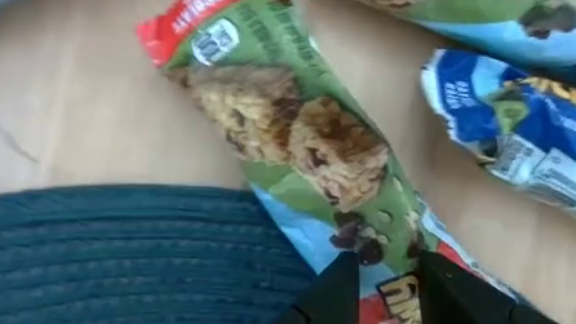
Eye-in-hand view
gripper-frame in-plane end effector move to the wrapper seen at (548, 138) - right by 4.4 cm / up by 3.0 cm
